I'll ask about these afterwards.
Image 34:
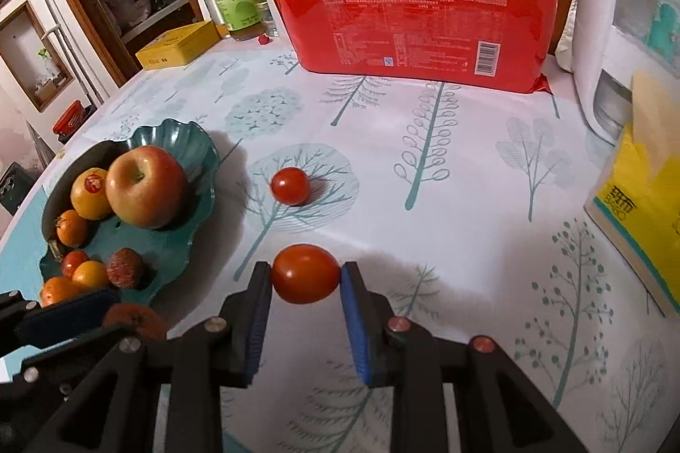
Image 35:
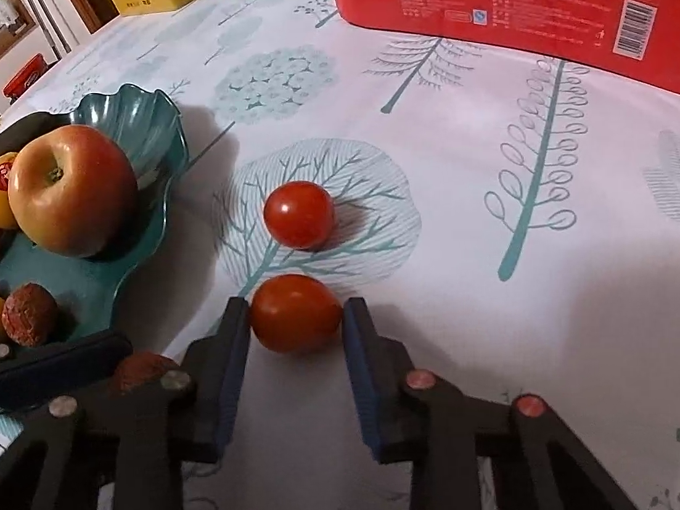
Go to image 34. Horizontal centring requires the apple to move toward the right.
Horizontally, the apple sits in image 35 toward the left.
